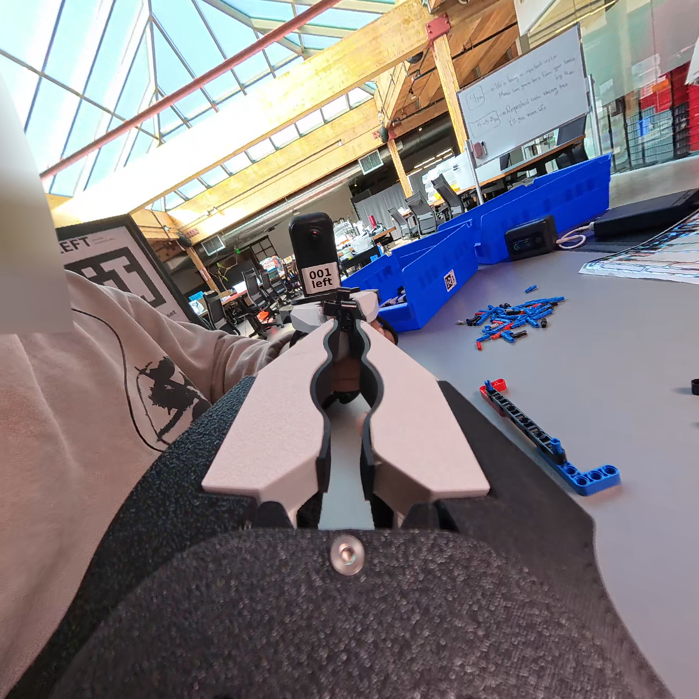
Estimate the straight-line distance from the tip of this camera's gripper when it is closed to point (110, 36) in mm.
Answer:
6532

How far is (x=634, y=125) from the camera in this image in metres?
3.982

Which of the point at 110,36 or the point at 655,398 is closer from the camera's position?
the point at 655,398

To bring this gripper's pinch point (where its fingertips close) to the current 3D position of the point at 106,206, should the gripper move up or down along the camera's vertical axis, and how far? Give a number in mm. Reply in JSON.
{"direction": "up", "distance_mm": 2273}

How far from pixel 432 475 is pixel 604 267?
45.1 cm

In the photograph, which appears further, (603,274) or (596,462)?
(603,274)

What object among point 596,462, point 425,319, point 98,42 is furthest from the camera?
point 98,42

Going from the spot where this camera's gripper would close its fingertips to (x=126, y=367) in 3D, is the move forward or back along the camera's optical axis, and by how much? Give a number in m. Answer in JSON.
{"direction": "forward", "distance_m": 0.149}

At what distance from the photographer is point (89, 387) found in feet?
0.829

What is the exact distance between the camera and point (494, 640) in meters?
0.041

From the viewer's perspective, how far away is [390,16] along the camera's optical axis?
406.0 centimetres

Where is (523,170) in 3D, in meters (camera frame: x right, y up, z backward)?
(1.722, 1.772, -2.899)

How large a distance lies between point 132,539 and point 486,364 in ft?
1.044

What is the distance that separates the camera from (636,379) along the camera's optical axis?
214mm

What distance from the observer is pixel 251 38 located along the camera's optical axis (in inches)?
184.00

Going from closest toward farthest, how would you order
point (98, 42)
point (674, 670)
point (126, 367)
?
1. point (674, 670)
2. point (126, 367)
3. point (98, 42)

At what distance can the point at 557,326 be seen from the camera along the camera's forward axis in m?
0.317

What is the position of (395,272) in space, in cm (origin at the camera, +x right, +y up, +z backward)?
(11.6, 19.4, -73.8)

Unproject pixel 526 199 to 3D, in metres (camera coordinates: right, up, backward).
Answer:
(0.343, 0.290, -0.567)

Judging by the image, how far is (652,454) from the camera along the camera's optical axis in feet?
0.543

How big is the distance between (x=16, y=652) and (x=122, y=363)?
0.709 ft

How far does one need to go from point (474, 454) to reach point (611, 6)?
20.606ft

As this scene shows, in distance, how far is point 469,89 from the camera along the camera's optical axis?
2422 mm

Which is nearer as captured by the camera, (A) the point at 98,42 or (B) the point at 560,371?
(B) the point at 560,371

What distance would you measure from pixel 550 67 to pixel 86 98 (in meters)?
5.909

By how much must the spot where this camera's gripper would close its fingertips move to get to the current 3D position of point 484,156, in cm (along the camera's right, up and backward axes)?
(119.0, 169.2, -243.4)

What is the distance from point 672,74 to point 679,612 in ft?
19.167
